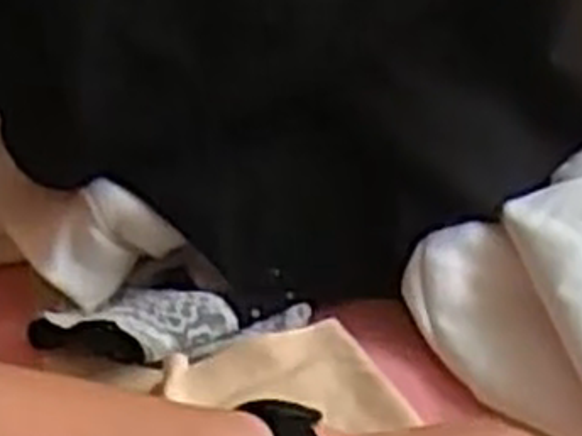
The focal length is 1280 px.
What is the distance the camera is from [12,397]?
1.406 ft

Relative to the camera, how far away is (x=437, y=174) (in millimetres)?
736

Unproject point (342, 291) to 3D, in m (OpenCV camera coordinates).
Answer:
(0.031, 0.044, 0.751)

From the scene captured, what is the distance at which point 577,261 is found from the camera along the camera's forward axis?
70.0 cm

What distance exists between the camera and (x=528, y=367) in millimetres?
693

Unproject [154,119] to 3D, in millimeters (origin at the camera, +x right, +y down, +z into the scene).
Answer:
(-77, -55, 729)

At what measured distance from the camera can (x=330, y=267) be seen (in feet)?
2.454

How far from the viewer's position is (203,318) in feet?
2.361

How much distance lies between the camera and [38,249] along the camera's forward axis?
761mm

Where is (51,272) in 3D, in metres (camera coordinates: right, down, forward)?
(-0.139, 0.032, 0.750)

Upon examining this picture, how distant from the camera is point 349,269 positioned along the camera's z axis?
0.747m

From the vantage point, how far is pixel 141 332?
691mm
